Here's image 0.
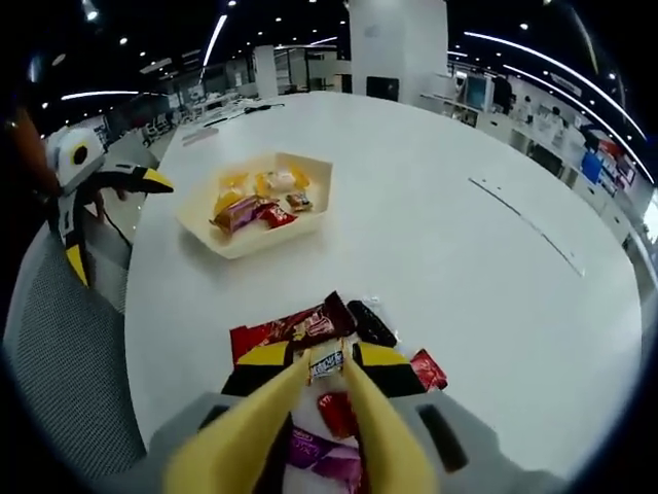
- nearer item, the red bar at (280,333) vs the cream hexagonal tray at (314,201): The red bar.
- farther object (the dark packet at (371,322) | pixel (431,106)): Pixel (431,106).
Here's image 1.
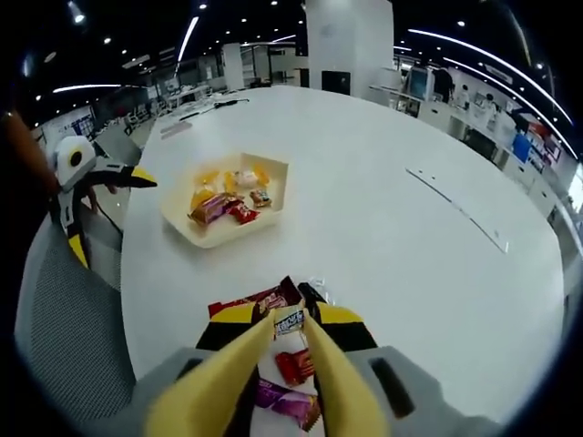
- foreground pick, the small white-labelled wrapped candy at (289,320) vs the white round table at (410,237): The small white-labelled wrapped candy.
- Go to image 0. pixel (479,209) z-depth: 10.5 inches.
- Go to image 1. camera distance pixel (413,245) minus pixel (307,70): -96.2 inches.
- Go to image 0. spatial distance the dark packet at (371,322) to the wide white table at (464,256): 5.5 inches.
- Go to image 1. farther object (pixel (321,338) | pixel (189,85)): Pixel (189,85).
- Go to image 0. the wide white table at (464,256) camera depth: 8.1 inches.
